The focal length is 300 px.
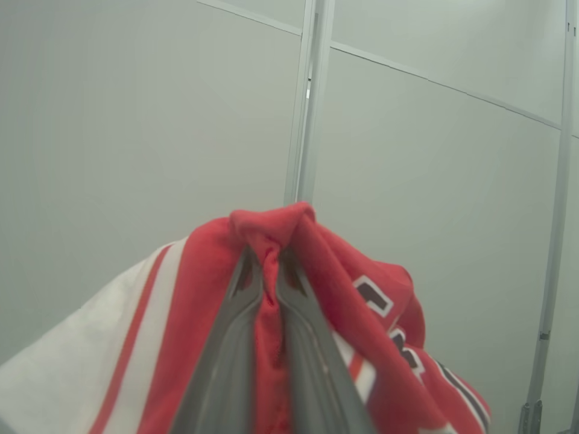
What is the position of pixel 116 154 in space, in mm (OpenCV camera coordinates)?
(-351, -127, 587)

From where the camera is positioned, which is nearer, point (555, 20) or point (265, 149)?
point (265, 149)

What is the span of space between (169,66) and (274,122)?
256 mm

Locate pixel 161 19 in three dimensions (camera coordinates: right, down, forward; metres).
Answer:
(-0.271, -0.419, 0.620)

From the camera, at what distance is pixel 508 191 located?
1.01m

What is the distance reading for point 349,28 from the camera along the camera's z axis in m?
0.79

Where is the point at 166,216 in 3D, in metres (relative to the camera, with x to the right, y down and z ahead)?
(-0.262, -0.002, 0.621)

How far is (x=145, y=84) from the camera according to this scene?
2.002ft

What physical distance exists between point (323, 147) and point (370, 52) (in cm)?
29.8

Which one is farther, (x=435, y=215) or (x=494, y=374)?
(x=494, y=374)

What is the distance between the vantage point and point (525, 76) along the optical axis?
3.454 feet

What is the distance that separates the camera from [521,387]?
1031mm

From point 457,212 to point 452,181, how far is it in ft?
0.32

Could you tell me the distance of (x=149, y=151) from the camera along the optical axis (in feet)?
2.00

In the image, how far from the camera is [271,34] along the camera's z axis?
0.71m

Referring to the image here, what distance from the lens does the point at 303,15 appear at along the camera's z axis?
737 millimetres

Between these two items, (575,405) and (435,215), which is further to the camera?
(575,405)

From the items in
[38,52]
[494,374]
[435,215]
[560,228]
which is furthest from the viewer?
[560,228]

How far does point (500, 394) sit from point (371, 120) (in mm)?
1019

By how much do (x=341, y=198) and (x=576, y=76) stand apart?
109.4cm

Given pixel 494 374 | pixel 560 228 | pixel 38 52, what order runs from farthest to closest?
1. pixel 560 228
2. pixel 494 374
3. pixel 38 52

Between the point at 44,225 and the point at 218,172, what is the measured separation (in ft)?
1.16

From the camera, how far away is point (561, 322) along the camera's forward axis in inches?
41.48
